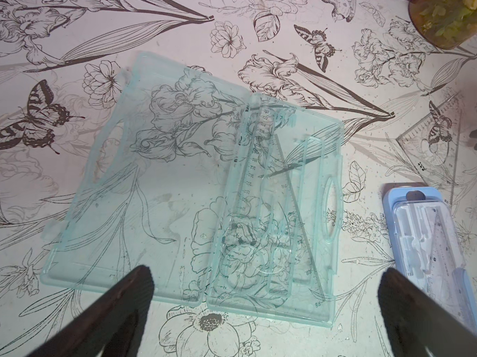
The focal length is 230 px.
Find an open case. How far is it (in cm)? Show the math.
Position in the image: (179, 179)
Edge pixels: (85, 167), (343, 207)
Size in pixels = √((343 − 85)² + (207 − 167)²) = 261 px
Actual size ≈ 31.7 cm
Depth = focal length × actual size ÷ size in pixels = 230 × 31.7 ÷ 261 = 27.9 cm
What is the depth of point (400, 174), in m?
0.371
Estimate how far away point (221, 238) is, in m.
0.270
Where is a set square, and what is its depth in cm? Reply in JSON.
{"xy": [430, 150], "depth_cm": 40.5}
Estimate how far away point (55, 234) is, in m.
0.231
